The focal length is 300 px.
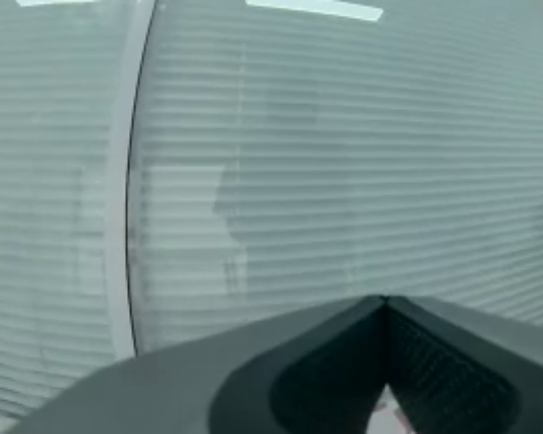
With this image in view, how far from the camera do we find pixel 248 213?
462 mm

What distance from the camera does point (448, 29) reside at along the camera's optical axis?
464 millimetres

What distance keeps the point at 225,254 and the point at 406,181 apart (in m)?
0.302

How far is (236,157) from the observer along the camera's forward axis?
46.0 centimetres

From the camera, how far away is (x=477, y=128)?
470 mm

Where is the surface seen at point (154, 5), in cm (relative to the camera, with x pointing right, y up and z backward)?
(-21.8, 33.1, -44.8)

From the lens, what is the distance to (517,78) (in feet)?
1.546

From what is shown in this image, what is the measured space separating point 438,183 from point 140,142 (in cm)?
48.0

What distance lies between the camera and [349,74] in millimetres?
462

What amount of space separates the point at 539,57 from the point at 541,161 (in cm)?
28.0

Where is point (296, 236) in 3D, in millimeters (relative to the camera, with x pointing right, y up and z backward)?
(36, -29, -465)

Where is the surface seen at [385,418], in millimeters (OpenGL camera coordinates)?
(138, -294, -395)

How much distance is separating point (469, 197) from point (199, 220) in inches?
17.71

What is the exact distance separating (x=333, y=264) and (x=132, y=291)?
290 millimetres

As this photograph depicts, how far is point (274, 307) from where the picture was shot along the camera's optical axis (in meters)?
0.465

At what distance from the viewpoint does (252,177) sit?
462mm

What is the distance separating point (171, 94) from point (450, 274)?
54.1cm

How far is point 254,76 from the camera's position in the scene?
1.504 feet
